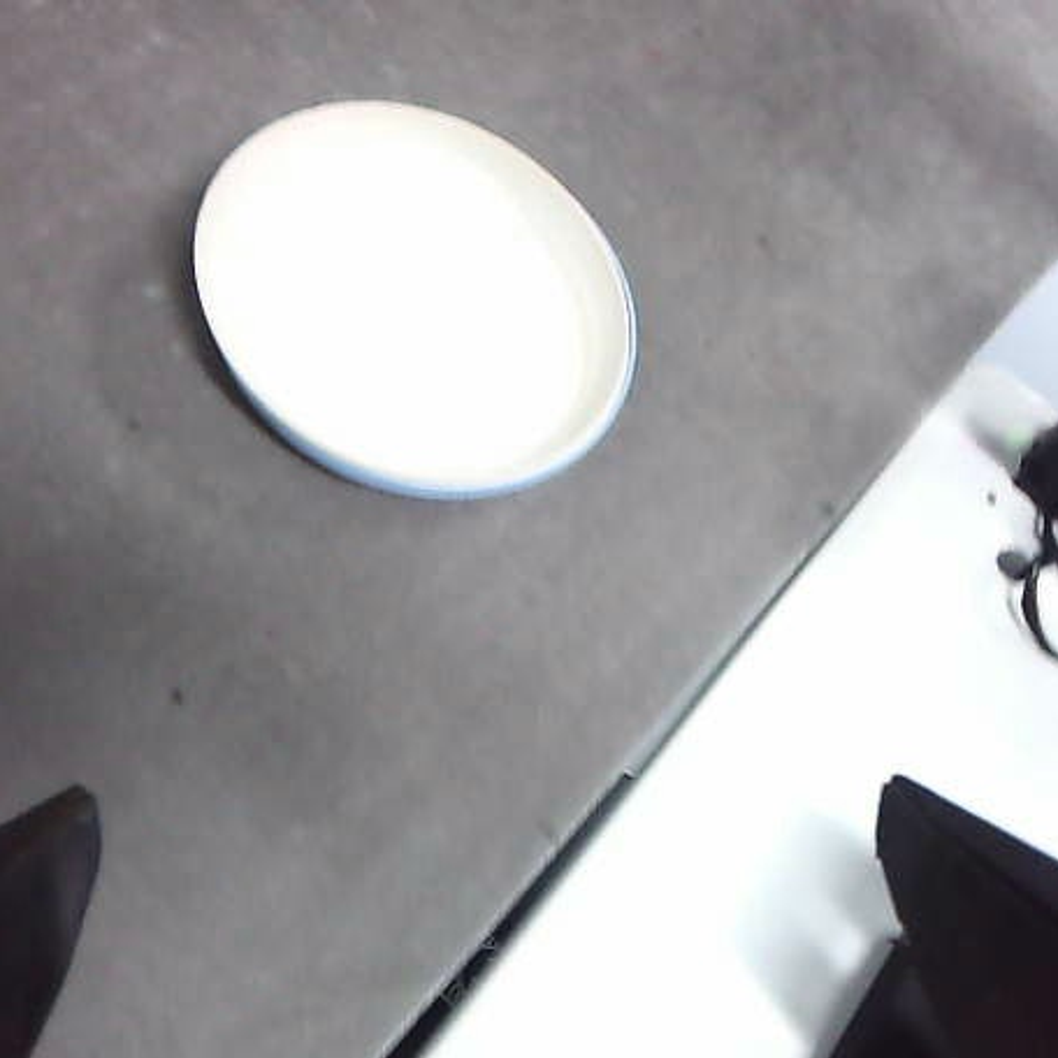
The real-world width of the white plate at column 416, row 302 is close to 20.8 centimetres.
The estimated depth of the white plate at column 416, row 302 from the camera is 50.8 centimetres.
